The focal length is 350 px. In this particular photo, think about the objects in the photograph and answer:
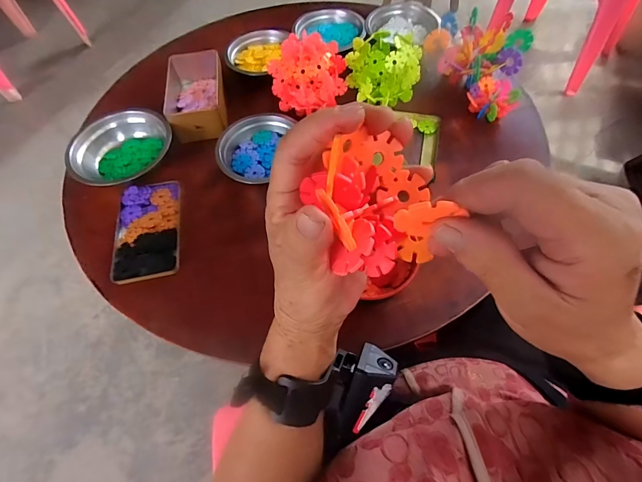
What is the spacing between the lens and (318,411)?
0.809 ft

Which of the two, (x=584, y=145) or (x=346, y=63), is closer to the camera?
(x=346, y=63)

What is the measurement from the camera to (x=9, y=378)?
0.922m

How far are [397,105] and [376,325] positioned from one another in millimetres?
394

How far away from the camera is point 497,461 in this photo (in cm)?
22.7

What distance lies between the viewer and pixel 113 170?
575mm

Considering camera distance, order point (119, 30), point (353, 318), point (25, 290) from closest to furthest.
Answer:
point (353, 318) < point (25, 290) < point (119, 30)

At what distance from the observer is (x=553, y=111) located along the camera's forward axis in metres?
1.242

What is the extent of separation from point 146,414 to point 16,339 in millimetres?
447

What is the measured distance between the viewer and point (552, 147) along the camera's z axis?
3.922ft

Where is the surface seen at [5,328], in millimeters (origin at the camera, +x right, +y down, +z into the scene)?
(-893, 248, 987)

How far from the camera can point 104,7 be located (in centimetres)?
176.2

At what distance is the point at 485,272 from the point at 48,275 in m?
1.288

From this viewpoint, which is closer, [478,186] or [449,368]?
[478,186]

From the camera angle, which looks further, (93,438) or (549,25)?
(549,25)

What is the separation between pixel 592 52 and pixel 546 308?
1.490 metres

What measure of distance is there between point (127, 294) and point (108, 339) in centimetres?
63.6

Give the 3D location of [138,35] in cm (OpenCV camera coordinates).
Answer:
(-84.7, -95.3, 165.6)

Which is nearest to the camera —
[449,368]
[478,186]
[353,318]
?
[478,186]

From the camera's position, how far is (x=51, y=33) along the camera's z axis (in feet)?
5.304

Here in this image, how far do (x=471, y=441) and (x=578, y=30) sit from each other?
1.634 metres

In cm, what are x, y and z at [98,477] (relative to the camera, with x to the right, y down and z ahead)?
(-53.6, 57.0, 83.1)

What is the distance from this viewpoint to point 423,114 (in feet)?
1.979
